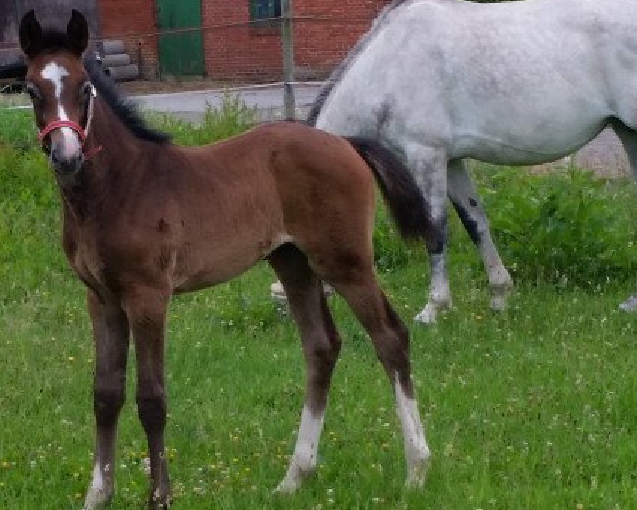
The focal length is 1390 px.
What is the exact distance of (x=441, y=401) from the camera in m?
6.75

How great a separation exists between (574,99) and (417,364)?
2.36 metres

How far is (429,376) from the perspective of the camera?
23.7 ft

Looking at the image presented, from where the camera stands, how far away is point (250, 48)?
3174cm

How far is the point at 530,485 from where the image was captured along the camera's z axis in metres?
5.53

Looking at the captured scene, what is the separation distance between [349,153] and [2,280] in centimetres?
454

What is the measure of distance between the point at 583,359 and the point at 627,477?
1755 millimetres

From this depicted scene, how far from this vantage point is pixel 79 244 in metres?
5.23

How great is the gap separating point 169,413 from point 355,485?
1351 mm

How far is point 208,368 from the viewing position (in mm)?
7506

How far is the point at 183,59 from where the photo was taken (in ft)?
110

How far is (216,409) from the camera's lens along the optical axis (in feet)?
22.1

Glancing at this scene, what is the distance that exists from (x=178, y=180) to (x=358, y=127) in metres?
3.56

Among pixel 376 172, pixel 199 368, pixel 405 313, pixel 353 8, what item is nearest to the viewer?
pixel 376 172

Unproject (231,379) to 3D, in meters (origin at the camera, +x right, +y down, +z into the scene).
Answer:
(-0.46, 0.65, 7.28)

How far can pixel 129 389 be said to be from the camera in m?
7.17

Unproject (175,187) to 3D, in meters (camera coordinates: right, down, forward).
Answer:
(-0.56, -0.26, 5.43)

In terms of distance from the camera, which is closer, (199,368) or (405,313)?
(199,368)

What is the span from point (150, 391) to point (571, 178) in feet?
19.3

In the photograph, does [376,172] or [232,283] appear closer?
[376,172]

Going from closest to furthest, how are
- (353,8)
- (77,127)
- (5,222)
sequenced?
1. (77,127)
2. (5,222)
3. (353,8)

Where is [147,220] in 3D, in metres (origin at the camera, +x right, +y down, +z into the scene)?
(-0.65, -0.13, 5.24)

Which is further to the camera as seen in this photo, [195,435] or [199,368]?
[199,368]
